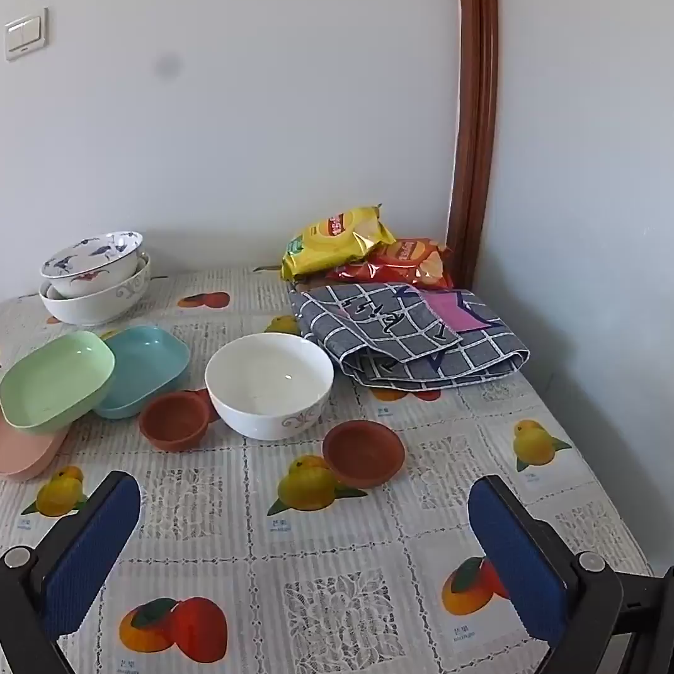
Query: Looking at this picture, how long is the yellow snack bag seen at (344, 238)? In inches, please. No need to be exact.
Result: Roughly 7in at its longest.
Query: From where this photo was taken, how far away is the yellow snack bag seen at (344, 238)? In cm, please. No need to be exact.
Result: 57cm.
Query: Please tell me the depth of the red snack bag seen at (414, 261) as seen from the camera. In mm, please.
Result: 563mm, roughly.
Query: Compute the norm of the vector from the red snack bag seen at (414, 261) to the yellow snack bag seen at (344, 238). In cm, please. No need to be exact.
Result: Roughly 11cm in a straight line.
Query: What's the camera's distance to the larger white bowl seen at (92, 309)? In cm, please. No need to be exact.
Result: That's 50cm.
